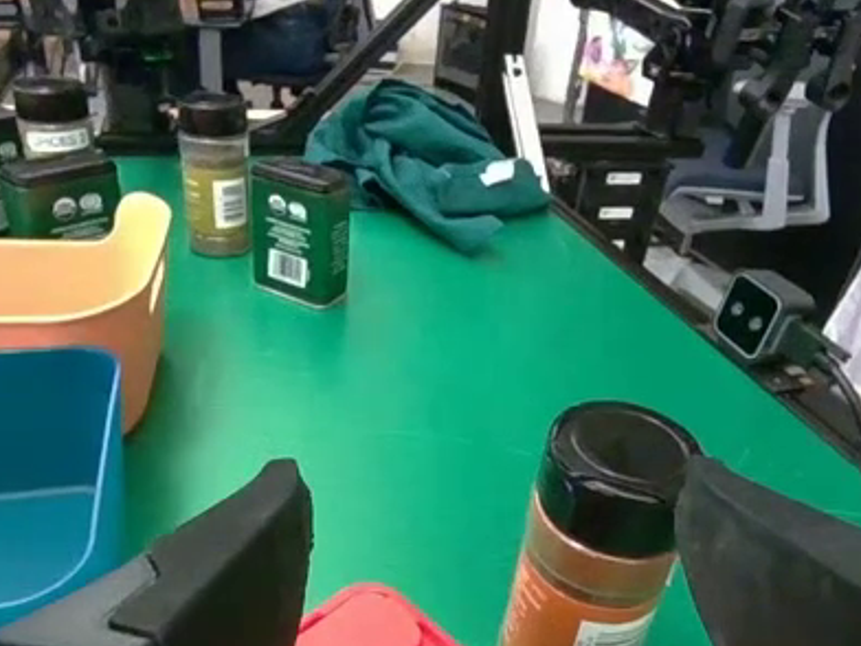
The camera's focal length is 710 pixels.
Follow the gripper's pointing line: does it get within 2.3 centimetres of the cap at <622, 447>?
No.
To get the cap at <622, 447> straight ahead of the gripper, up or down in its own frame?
Down.
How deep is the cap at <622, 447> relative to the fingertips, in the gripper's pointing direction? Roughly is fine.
Around 8 centimetres.
